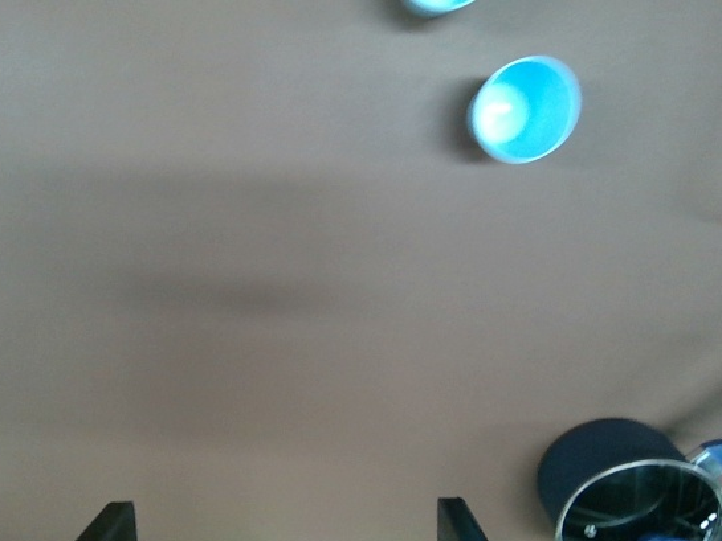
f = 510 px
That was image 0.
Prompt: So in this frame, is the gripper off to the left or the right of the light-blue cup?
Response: Left.

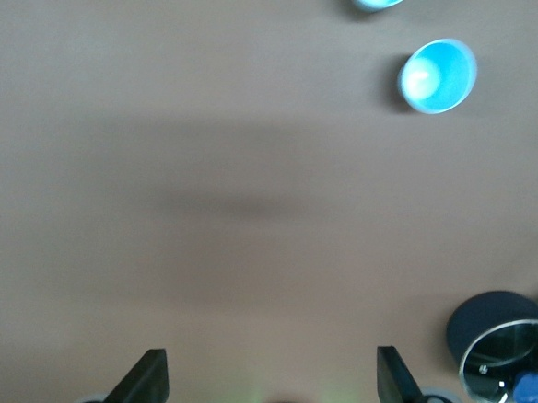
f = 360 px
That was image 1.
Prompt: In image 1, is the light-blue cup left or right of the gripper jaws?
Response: Right.

